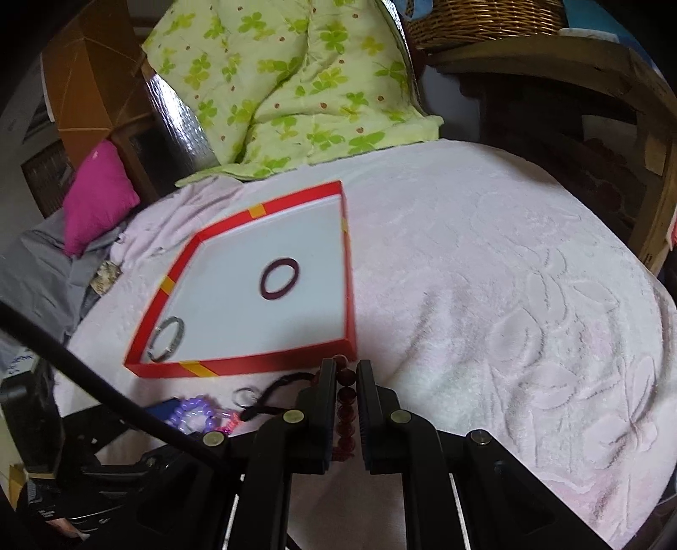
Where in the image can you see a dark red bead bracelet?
(346, 398)

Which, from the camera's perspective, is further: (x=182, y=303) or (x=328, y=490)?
(x=182, y=303)

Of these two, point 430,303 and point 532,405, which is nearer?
point 532,405

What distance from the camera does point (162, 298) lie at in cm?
29.7

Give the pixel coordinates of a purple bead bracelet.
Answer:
(191, 413)

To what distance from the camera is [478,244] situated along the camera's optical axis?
0.23 metres

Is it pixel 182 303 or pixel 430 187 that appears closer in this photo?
pixel 182 303

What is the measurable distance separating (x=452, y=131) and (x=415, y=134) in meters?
0.42

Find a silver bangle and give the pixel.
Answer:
(167,339)

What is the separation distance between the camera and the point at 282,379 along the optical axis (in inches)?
7.37

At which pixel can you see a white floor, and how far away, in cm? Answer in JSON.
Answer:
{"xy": [236, 324], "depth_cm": 23.8}

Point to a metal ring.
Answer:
[245, 397]

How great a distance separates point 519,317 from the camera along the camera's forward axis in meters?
0.17

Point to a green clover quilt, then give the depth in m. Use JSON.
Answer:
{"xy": [296, 85], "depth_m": 0.612}

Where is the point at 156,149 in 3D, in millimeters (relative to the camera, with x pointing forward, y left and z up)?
(748, 786, 627)

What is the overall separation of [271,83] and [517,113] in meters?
0.81

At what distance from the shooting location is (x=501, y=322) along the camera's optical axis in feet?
0.57

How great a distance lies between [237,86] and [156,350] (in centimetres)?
83.2

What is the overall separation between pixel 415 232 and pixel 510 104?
83.1 cm

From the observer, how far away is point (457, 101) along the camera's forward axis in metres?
0.68

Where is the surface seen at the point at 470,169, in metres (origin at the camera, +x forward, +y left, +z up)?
(0.356, -0.210, 0.214)

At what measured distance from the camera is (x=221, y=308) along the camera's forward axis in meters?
0.26

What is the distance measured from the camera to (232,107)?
2.063ft
